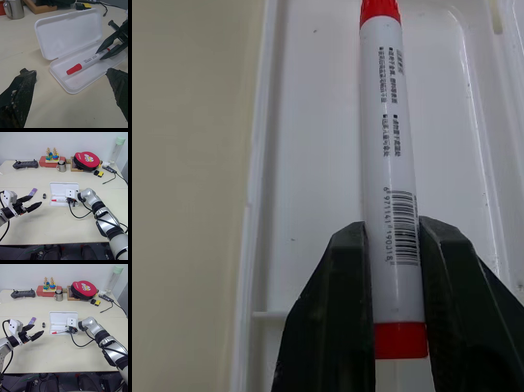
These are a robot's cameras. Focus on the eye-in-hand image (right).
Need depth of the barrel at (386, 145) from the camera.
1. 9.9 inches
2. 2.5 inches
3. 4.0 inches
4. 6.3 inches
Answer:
3
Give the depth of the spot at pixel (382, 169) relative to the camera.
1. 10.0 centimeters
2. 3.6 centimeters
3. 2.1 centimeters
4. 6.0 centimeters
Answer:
1
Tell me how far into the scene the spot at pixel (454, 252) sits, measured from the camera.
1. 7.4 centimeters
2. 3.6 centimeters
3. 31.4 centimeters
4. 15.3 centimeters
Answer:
1
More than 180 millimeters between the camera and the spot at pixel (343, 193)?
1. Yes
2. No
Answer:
2
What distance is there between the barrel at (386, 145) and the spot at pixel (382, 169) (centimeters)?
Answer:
0.7 centimeters.
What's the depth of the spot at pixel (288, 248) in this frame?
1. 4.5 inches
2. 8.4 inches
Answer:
1
